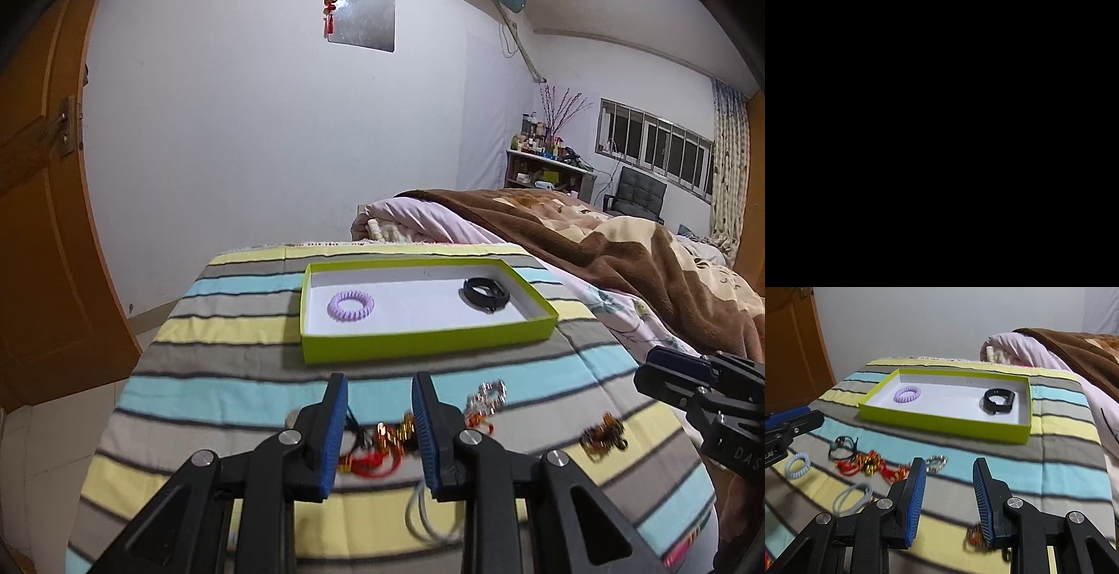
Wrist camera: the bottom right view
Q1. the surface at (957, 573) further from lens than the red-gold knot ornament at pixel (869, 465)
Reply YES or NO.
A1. NO.

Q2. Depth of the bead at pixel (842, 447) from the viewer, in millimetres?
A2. 298 millimetres.

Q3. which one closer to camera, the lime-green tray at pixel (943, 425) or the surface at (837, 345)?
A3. The lime-green tray at pixel (943, 425).

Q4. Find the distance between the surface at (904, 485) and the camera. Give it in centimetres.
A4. 9.7 centimetres.

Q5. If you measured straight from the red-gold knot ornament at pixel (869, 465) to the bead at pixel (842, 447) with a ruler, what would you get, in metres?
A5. 0.078 metres.

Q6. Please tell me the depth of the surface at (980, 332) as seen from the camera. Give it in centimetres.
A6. 131.8 centimetres.

